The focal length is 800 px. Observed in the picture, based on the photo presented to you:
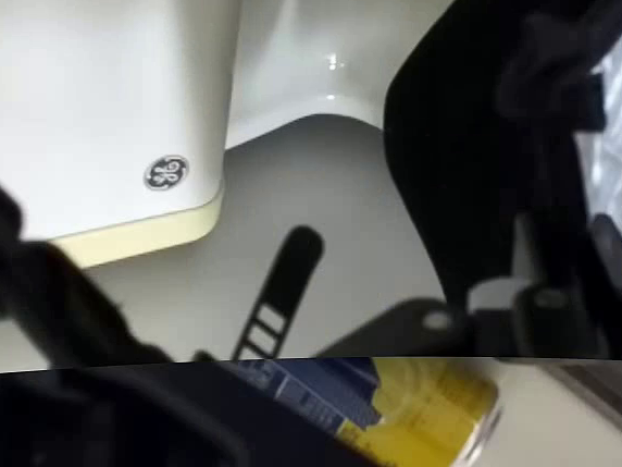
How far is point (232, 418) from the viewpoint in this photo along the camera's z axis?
0.333 ft

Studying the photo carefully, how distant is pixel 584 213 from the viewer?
0.492 ft

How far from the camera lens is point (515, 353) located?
0.376 feet

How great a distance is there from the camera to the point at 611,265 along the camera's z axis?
0.453 feet

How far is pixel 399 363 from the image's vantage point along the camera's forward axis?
0.109m

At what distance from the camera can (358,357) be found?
111 millimetres

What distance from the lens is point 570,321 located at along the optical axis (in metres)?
0.119

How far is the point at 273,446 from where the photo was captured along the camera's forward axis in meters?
0.096
